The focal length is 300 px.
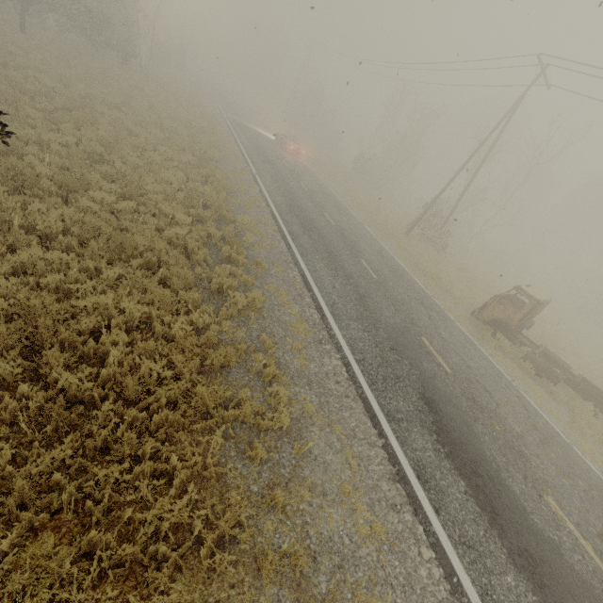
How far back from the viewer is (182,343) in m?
5.73

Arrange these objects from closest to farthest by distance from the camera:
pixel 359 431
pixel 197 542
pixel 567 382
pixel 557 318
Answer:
pixel 197 542
pixel 359 431
pixel 567 382
pixel 557 318

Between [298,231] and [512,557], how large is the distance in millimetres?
11864

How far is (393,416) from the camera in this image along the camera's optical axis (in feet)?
22.5

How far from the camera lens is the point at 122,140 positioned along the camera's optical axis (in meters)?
13.2

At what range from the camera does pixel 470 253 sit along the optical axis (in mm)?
28250

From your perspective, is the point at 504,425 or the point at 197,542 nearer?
the point at 197,542

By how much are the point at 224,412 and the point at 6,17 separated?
33473mm

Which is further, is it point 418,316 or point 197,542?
point 418,316

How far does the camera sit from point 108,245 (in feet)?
24.5

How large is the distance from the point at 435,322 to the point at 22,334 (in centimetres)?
1215

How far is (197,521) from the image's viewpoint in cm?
387

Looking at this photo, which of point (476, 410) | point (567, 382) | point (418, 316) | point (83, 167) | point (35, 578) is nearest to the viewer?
point (35, 578)

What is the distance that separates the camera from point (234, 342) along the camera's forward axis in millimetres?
6793

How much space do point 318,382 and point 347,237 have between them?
405 inches

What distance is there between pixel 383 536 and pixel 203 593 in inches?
110

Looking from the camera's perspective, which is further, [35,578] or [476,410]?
[476,410]

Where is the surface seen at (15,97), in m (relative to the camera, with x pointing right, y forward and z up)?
(-10.43, 10.99, 7.44)

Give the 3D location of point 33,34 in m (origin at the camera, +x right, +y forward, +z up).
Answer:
(-18.35, 20.64, 18.29)

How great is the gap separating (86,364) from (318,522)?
4.62 metres

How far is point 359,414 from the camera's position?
6.70 meters

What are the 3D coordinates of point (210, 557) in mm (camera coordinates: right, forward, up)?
(-1159, 3844, -3261)
